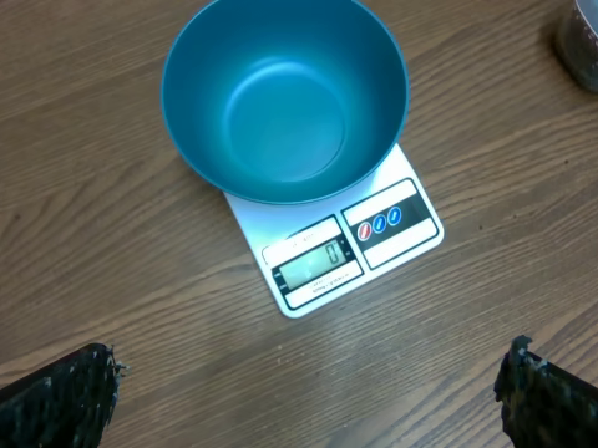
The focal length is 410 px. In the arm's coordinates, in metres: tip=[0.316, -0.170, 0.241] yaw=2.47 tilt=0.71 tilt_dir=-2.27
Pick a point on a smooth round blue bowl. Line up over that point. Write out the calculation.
Smooth round blue bowl: pixel (284, 79)
Going straight down, the gripper lands at: (302, 339)
Gap right in the picture ~ -0.018 m
Gap up in the picture ~ 0.214 m
Picture right, in the arm's axes = (cos(yaw), sin(yaw)) = (cos(2.47), sin(2.47)) = (-0.783, 0.622)
Picture up, in the arm's axes = (-sin(yaw), cos(yaw)) = (-0.622, -0.783)
Move = gap right * picture right + gap up * picture up = -0.018 * (-0.783, 0.622) + 0.214 * (-0.622, -0.783) = (-0.119, -0.179) m
Target = tip + move = (0.316, -0.170) + (-0.119, -0.179) = (0.197, -0.349) m
Distance to move = sqrt((-0.119)**2 + (-0.179)**2) = 0.215 m
Lined up before the move (within 0.02 m)? 0.215 >= 0.02, so no
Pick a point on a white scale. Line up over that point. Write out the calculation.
White scale: pixel (329, 243)
Going straight down, the gripper lands at: (302, 339)
Gap right in the picture ~ 0.021 m
Gap up in the picture ~ 0.077 m
Picture right, in the arm's axes = (cos(yaw), sin(yaw)) = (cos(2.47), sin(2.47)) = (-0.783, 0.622)
Picture up, in the arm's axes = (-sin(yaw), cos(yaw)) = (-0.622, -0.783)
Move = gap right * picture right + gap up * picture up = 0.021 * (-0.783, 0.622) + 0.077 * (-0.622, -0.783) = (-0.064, -0.047) m
Target = tip + move = (0.316, -0.170) + (-0.064, -0.047) = (0.252, -0.217) m
Distance to move = sqrt((-0.064)**2 + (-0.047)**2) = 0.079 m
Lined up before the move (within 0.02 m)? 0.079 >= 0.02, so no
